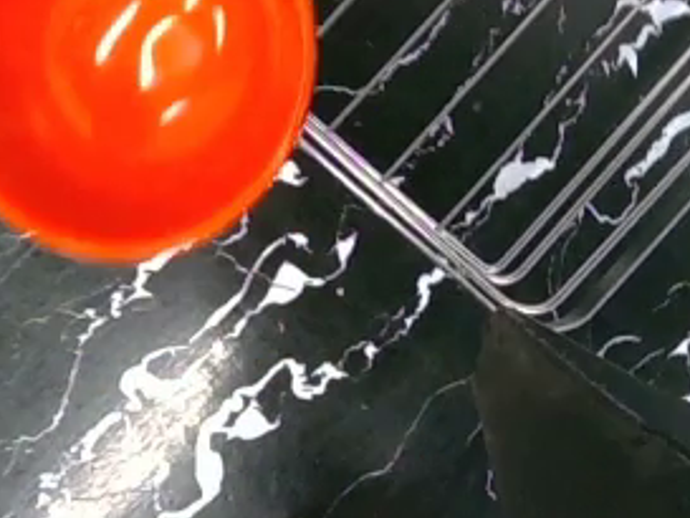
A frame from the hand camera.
camera to the point at (137, 132) distance pls 284 millimetres
Between the point at (160, 92) and the point at (547, 190), how much farther out is the latter? 155 millimetres
Which one is less deep in the scene, the point at (79, 155) or the point at (660, 271)? the point at (79, 155)
